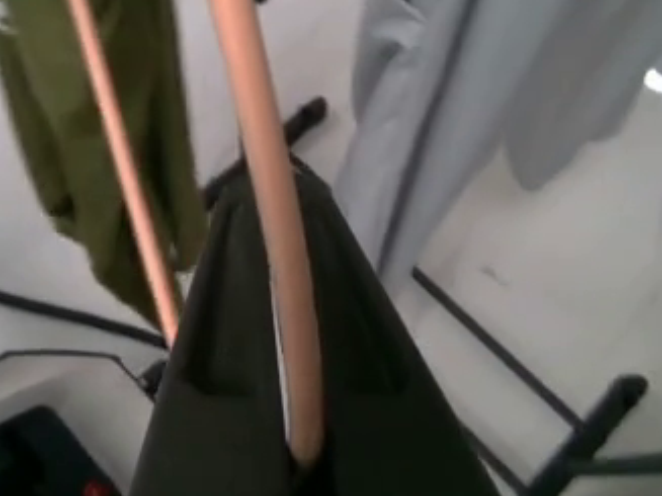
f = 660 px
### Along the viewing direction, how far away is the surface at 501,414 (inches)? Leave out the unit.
45.4

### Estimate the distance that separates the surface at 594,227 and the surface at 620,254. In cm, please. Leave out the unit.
6.3

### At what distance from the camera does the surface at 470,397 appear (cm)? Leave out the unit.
115.8

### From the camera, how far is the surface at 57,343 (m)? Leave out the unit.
1.062

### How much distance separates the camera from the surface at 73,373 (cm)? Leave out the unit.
81.4

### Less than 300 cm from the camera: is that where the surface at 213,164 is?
yes

